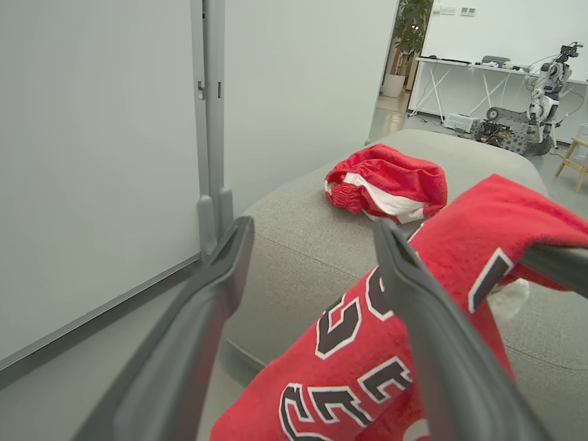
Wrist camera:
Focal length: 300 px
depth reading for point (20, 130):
413 mm
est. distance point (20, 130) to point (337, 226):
470 mm
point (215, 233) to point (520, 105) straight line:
3824 mm
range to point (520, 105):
3140 mm
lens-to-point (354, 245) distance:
418 mm
